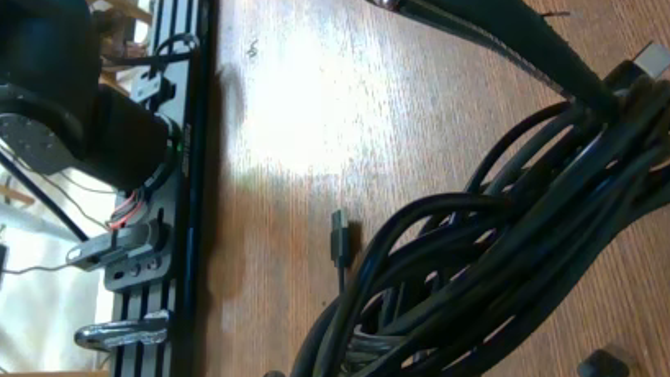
(1) I need to know: is the black slotted metal rail @ (x=177, y=225) over 23 cm from the camera?
Solution: yes
(2) Can you estimate how far the surface at (x=200, y=261) is from the surface at (x=639, y=233)? Measure in centimeters. A rough figure will do.
Solution: 27 cm
(3) Check whether the distance from the camera to the surface at (x=53, y=302) is below 300 cm.
Solution: yes
(4) So is the surface at (x=639, y=233) further from the camera than 40 cm, would you say?
Solution: no
(5) What is the distance between the camera and the surface at (x=452, y=354)? Measure in centimeters. A rough figure will do.
Solution: 10 cm
